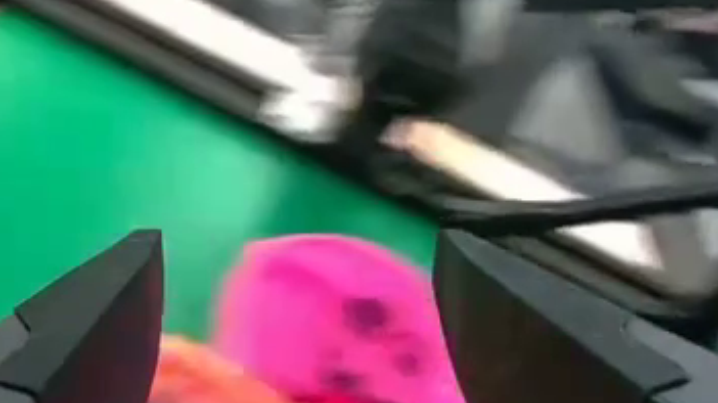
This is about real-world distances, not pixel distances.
spatial distance the spot at pixel (420,254) to the spot at pixel (328,68): 23.1cm
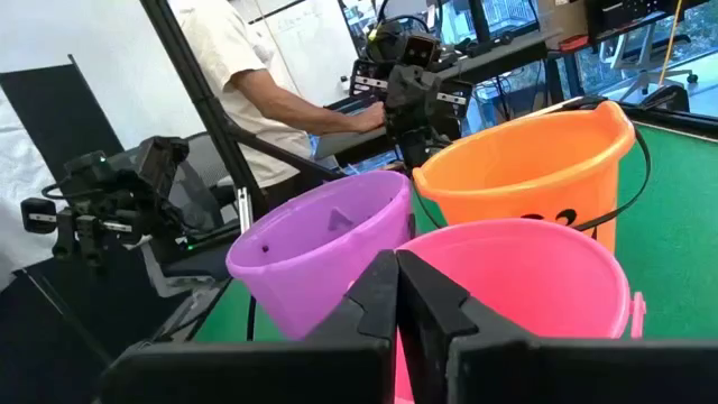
spatial distance the spot at pixel (131,36) to the spot at pixel (349,30): 178.6cm
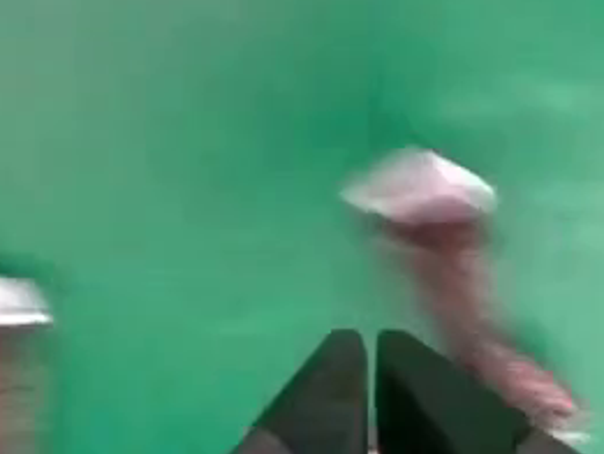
spatial distance the spot at pixel (264,293) to the spot at pixel (422,330): 3.8cm
